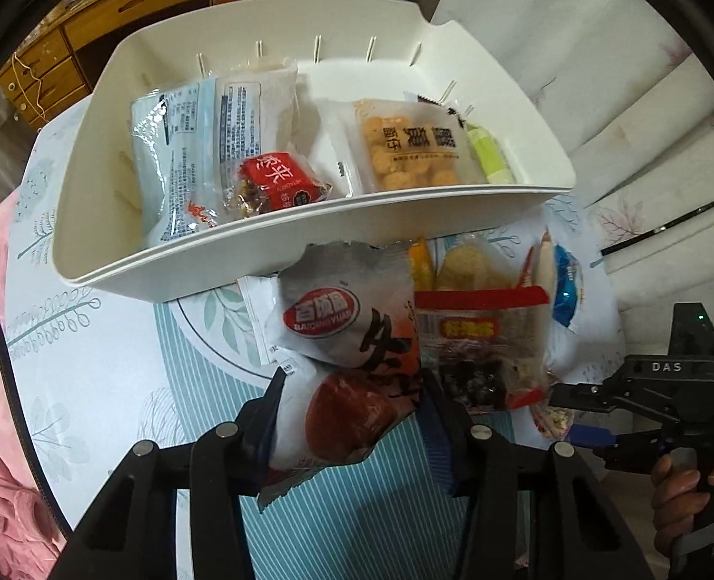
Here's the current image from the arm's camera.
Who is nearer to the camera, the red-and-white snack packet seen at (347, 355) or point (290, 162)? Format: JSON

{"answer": "red-and-white snack packet seen at (347, 355)"}

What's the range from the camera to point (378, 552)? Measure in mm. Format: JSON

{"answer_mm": 148}

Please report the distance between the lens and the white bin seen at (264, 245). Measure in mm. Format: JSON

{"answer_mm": 124}

